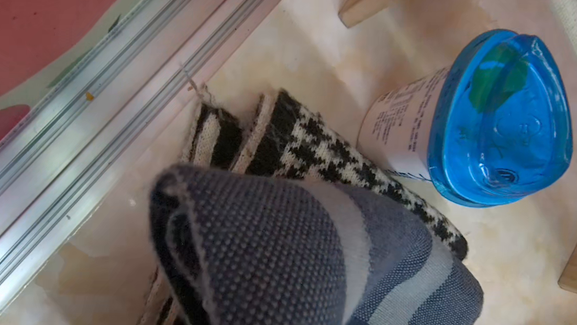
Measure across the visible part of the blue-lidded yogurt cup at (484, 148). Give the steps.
Physical size ≈ 8.7 cm
Edges: (436, 72), (516, 199)
Apparent size = √((516 − 436)² + (199 − 72)²) = 150 px
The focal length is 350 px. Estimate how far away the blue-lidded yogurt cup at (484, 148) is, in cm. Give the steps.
Distance from the camera = focal length × physical size ÷ apparent size = 350 × 8.7 ÷ 150 = 20.3 cm
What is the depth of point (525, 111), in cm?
21.9
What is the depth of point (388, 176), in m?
0.260
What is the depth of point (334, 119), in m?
0.279
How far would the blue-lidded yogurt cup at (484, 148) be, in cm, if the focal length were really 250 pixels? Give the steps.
Distance from the camera = focal length × physical size ÷ apparent size = 250 × 8.7 ÷ 150 = 14.5 cm
